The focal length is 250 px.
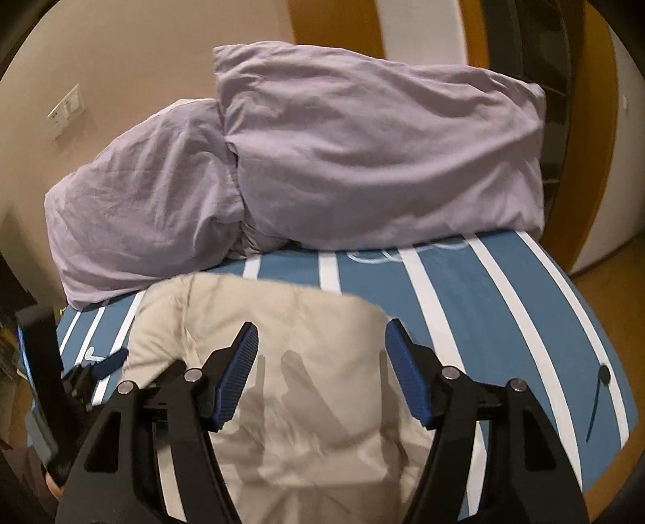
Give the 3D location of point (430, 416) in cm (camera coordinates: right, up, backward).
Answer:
(3.2, -4.5, -5.7)

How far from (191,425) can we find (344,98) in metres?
0.362

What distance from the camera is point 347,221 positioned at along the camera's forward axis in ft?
1.204

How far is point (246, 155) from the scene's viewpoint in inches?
12.90

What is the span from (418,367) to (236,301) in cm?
14.3

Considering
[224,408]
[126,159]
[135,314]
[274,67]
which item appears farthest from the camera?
[135,314]

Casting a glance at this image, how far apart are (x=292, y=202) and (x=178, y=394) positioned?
0.320 m

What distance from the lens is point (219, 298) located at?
0.188 meters

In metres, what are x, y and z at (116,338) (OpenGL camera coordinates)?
(-0.387, -0.144, -0.335)

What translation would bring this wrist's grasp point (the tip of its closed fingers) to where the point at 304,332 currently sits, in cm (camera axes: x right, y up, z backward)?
(-1.1, -0.7, -1.9)

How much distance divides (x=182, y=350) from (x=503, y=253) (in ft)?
1.550

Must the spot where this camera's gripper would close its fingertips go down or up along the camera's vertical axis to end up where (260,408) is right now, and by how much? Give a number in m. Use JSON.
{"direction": "down", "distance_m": 0.051}

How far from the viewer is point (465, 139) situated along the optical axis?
31.7cm

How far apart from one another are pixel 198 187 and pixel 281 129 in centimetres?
17.0

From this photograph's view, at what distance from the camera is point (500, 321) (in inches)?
10.22

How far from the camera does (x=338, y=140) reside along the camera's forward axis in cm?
30.8

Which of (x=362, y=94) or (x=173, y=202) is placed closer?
(x=362, y=94)

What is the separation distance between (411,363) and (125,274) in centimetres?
53.9

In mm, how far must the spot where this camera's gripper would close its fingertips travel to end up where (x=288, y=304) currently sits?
44

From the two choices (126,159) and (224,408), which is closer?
(224,408)

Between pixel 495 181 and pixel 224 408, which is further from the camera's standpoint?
pixel 495 181

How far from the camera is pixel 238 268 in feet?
1.396

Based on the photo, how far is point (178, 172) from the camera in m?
0.347

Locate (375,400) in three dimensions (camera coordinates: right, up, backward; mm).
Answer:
(30, -78, -123)

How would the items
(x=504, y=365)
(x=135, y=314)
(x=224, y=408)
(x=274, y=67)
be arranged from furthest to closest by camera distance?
(x=135, y=314) → (x=274, y=67) → (x=504, y=365) → (x=224, y=408)

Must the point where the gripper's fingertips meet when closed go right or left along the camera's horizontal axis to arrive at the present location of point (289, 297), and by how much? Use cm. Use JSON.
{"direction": "left", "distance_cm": 2.3}

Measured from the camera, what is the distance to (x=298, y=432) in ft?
0.384
